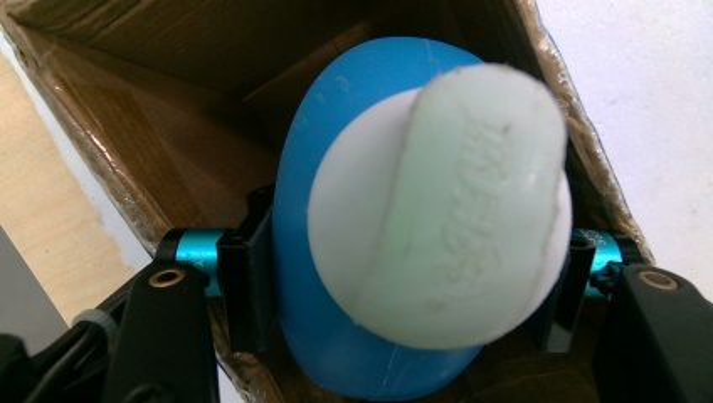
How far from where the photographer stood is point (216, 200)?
107mm

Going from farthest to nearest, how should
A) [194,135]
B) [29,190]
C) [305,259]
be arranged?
1. [29,190]
2. [194,135]
3. [305,259]

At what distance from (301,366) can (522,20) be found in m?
0.094

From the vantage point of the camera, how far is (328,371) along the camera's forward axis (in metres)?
0.087

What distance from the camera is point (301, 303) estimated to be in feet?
0.277

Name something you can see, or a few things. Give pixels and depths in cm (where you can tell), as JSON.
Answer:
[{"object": "blue bottle", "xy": [370, 345], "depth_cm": 8.3}, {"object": "pale white cap", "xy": [446, 219]}, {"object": "open cardboard box", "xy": [169, 126], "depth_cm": 11.5}]

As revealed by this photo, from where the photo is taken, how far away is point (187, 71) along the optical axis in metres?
0.143

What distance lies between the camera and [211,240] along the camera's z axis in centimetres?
7.6

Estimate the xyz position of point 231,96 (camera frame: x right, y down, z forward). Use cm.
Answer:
(-7.1, -6.0, 20.6)

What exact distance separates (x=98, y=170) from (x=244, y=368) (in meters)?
0.054

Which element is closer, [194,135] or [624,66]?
[194,135]

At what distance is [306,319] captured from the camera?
0.280ft

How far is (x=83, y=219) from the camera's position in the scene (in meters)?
0.258

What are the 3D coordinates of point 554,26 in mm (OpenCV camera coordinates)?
(125, -112, 230)

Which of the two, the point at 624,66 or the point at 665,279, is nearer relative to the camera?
the point at 665,279

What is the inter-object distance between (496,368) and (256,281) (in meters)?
0.095

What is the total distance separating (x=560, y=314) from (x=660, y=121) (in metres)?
0.233

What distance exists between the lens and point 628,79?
0.233m
